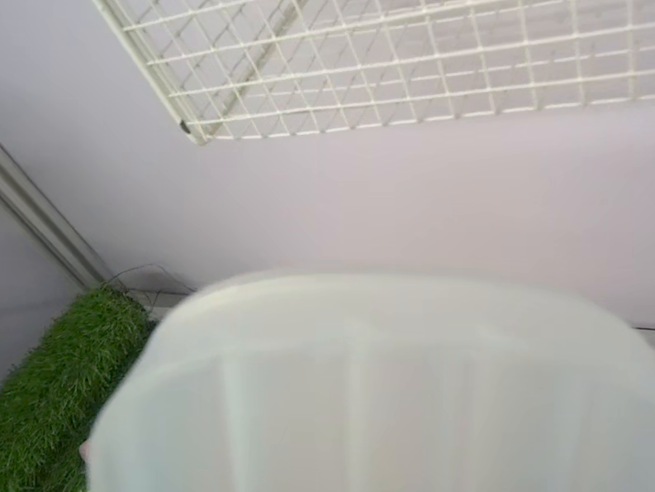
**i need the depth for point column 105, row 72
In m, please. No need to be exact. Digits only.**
0.51

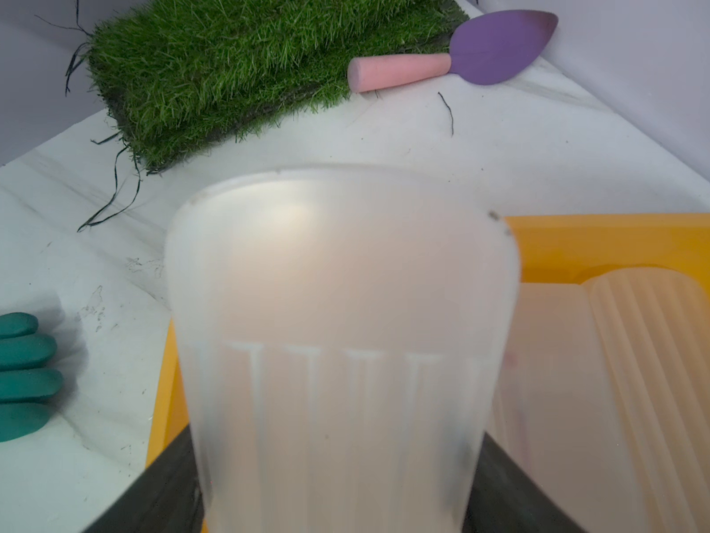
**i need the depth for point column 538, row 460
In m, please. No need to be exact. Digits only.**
0.19

